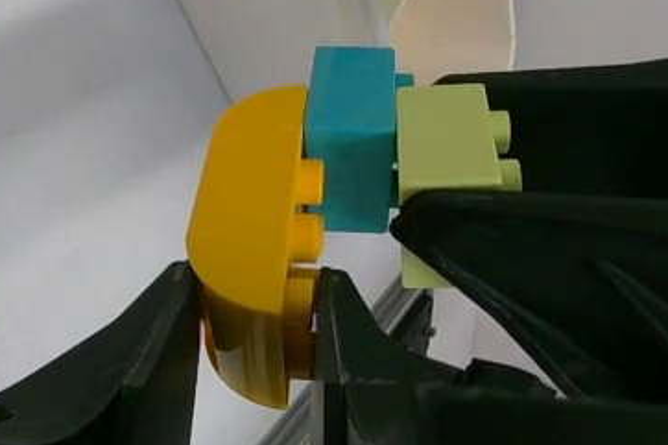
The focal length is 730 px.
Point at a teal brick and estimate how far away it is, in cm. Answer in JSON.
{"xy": [349, 133], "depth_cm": 15.2}
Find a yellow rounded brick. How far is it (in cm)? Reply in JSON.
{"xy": [255, 226], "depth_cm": 13.6}
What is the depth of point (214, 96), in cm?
33.1
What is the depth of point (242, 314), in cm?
12.9
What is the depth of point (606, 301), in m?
0.14
